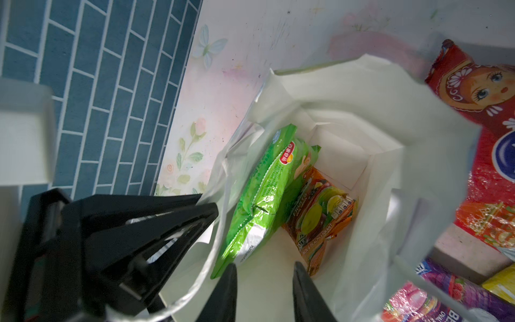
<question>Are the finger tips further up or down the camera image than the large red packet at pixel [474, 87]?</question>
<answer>In the camera image, the finger tips appear further down.</answer>
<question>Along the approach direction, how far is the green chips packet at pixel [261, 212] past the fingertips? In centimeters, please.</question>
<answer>Counting only the direction the gripper points, the green chips packet at pixel [261, 212] is ahead of the jaw tips by 9.5 cm.</answer>
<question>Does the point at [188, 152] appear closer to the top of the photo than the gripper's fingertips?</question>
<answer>Yes.</answer>
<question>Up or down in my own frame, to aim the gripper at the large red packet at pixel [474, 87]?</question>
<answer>In the gripper frame, the vertical direction toward the large red packet at pixel [474, 87] is up.</answer>
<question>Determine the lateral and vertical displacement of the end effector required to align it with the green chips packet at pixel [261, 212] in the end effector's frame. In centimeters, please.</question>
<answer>In gripper coordinates, pointing the fingers straight at the green chips packet at pixel [261, 212] calls for a shift of 0.1 cm right and 4.4 cm down.</answer>
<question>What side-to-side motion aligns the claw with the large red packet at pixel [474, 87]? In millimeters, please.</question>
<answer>Measured sideways from the fingers, the position of the large red packet at pixel [474, 87] is 262 mm right.</answer>
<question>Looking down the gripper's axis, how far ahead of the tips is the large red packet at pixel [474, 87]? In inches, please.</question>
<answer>The forward distance from the fingertips along the approach axis to the large red packet at pixel [474, 87] is 7.0 in.</answer>
